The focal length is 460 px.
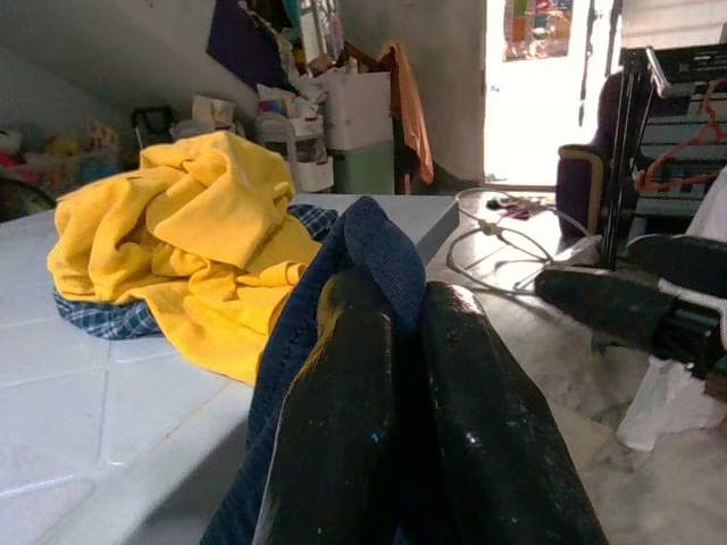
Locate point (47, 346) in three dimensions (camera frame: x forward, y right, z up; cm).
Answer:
(34.8, -24.9, -5.7)

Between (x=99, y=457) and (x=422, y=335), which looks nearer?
(x=422, y=335)

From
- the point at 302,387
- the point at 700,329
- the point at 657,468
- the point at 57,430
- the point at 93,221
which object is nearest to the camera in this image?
the point at 302,387

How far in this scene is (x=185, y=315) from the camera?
0.343 m

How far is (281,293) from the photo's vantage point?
358mm

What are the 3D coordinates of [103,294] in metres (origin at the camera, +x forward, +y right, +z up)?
(0.362, -0.213, -0.017)

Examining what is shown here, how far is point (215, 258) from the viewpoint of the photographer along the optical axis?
0.369 metres

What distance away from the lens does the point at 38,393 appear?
0.295 m

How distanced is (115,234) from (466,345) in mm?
357

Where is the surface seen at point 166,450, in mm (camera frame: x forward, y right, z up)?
(242, -108, -95)

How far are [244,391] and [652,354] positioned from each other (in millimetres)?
224

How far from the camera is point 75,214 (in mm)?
356

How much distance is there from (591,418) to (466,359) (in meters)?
1.318

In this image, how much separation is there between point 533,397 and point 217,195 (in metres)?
0.352

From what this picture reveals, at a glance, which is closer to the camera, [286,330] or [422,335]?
[422,335]

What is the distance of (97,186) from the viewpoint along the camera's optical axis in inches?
14.31

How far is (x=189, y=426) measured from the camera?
258 mm

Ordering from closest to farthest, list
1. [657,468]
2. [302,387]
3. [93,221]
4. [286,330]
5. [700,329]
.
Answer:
[302,387]
[286,330]
[700,329]
[93,221]
[657,468]

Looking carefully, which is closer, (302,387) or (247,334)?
(302,387)

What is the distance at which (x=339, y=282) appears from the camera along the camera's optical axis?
0.087m

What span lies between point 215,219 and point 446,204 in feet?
1.297

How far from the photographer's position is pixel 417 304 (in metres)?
0.079

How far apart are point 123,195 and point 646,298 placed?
0.362 m
